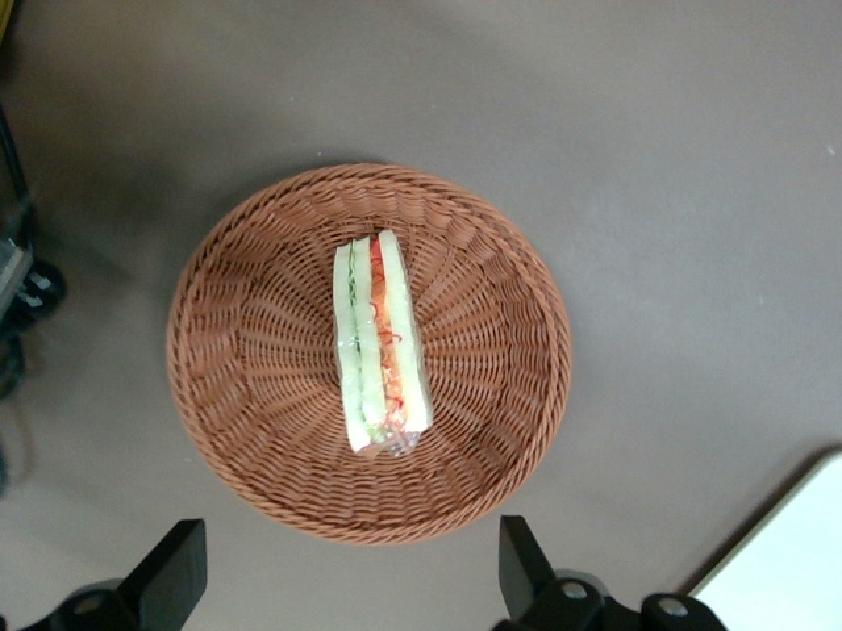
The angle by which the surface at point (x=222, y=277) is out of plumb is 32°.
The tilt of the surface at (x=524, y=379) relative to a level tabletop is 64°.
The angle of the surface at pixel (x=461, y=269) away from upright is 74°.
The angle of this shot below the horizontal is 76°.
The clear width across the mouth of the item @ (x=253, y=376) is 0.27 m.
